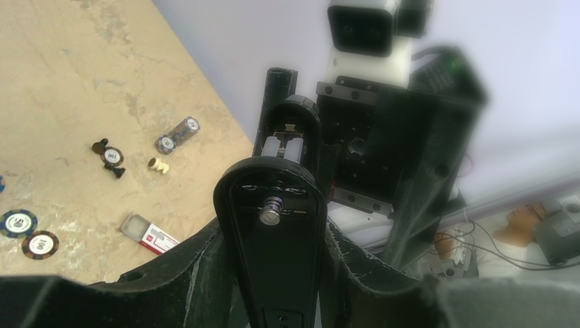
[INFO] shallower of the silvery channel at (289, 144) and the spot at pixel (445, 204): the silvery channel at (289, 144)
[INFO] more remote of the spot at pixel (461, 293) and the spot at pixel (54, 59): the spot at pixel (54, 59)
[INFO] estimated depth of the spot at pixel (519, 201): 0.736 meters
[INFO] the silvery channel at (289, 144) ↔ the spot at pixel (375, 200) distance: 0.131 meters
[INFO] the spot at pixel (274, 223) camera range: 0.108 meters
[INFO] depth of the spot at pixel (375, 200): 0.229 meters
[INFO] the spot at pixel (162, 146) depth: 0.641 meters
